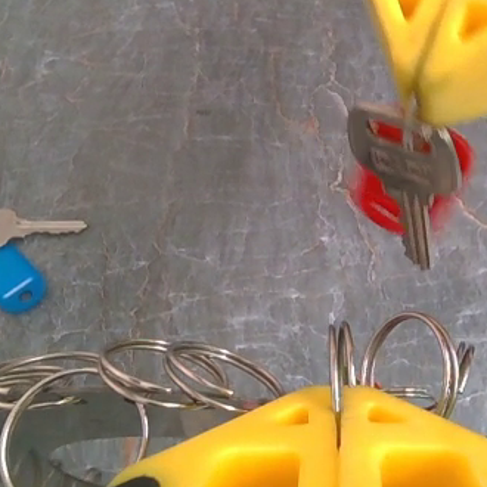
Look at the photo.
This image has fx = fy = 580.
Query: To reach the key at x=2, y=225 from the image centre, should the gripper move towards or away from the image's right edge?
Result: Away from
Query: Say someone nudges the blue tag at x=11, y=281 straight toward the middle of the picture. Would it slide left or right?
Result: Right
